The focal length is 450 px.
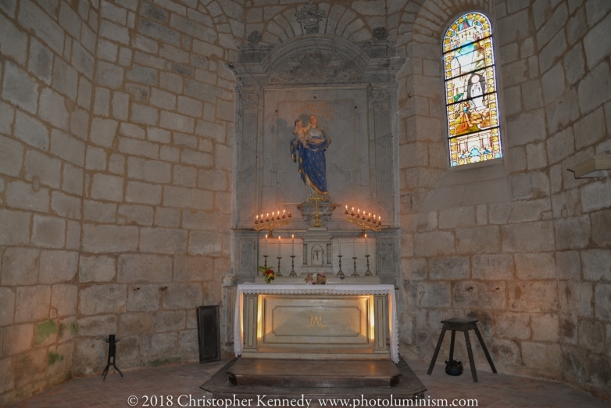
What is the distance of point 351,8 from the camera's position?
27.3 ft

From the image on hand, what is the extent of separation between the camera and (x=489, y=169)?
22.6 ft

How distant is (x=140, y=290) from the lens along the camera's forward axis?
260 inches

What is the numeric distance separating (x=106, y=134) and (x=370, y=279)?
442 centimetres

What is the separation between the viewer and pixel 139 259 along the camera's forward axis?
6.63 meters

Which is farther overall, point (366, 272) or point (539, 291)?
point (366, 272)

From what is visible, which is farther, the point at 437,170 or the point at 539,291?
the point at 437,170

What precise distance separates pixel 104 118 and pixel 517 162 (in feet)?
19.4

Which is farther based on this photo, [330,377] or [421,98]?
[421,98]

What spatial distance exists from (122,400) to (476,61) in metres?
7.07

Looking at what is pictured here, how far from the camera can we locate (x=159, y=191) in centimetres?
693

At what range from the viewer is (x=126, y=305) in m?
6.48

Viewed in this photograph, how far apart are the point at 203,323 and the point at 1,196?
3.32 m

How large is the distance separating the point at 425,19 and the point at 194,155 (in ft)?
15.2

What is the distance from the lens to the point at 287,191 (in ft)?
25.6

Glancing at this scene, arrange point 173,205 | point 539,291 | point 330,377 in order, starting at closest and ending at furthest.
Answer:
point 330,377, point 539,291, point 173,205

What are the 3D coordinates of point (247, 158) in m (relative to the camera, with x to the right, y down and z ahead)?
(-1.01, -0.80, 7.86)

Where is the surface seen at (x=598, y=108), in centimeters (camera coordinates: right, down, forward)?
(312, -102, 481)

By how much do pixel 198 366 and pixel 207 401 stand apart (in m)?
1.96

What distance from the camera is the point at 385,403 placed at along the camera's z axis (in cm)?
461

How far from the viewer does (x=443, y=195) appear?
7.22 meters

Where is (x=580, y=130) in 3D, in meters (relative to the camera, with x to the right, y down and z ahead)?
(3.14, -0.83, 5.16)

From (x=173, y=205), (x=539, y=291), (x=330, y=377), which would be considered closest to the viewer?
(x=330, y=377)
